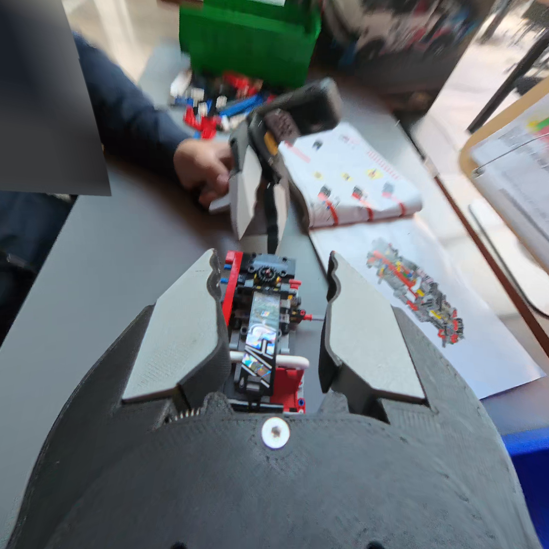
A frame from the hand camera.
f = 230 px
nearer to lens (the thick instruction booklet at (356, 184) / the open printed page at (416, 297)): the open printed page
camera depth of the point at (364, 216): 13.4 inches
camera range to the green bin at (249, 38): 19.0 inches
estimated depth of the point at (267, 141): 10.7 inches
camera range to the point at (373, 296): 3.8 inches
